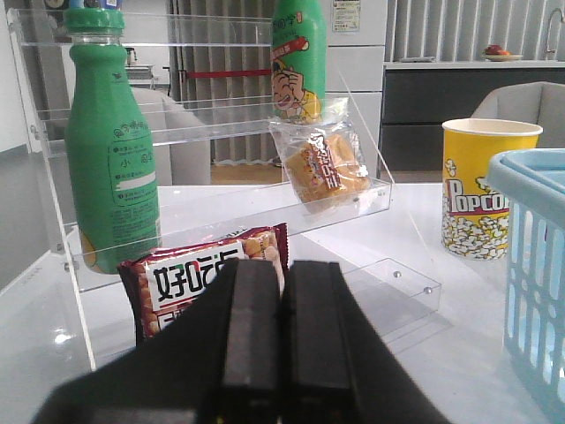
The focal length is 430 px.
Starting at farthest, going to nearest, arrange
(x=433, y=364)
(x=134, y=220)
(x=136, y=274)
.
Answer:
(x=433, y=364) > (x=134, y=220) > (x=136, y=274)

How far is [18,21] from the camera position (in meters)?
0.402

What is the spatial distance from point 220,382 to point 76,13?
0.312 meters

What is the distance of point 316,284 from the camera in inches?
3.94

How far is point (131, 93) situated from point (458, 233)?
459mm

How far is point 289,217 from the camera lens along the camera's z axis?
42.5cm

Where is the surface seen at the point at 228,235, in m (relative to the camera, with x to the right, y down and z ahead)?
(-0.048, 0.038, 0.380)

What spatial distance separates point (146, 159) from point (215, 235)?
0.086 meters

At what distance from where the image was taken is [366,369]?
0.243 ft

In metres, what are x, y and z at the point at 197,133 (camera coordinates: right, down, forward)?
(-0.089, -0.060, 0.447)

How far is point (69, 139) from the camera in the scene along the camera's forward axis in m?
0.332

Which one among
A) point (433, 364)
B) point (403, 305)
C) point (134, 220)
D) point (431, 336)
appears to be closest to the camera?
point (134, 220)

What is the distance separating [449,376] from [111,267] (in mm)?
303

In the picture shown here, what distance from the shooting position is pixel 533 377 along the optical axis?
35.4 centimetres

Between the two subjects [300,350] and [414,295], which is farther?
[414,295]

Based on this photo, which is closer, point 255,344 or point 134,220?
point 255,344

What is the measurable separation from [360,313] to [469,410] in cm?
32.4

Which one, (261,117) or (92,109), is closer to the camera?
(92,109)

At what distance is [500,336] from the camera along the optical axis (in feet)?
1.431

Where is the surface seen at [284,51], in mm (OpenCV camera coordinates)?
(2, -158, 487)

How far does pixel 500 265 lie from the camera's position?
0.576 m

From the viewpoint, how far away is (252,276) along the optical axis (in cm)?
10.5

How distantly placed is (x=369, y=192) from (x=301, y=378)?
17.12 inches
